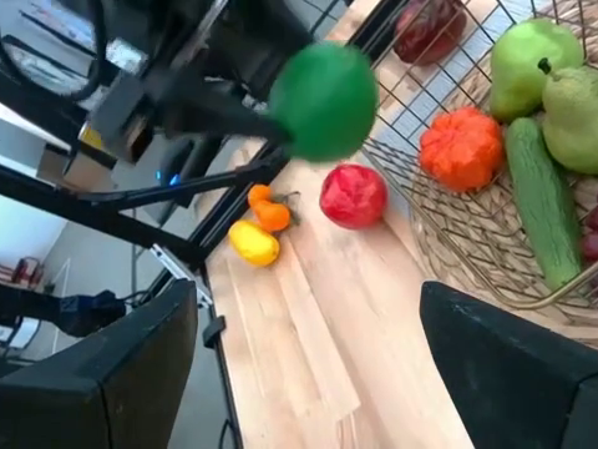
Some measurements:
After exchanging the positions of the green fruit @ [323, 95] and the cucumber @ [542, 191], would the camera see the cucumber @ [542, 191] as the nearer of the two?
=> yes
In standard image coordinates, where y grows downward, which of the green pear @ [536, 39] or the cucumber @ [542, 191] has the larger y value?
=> the cucumber
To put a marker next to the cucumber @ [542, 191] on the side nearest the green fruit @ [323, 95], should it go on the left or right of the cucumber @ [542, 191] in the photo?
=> left
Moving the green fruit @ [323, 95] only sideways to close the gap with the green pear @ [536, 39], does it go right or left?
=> right
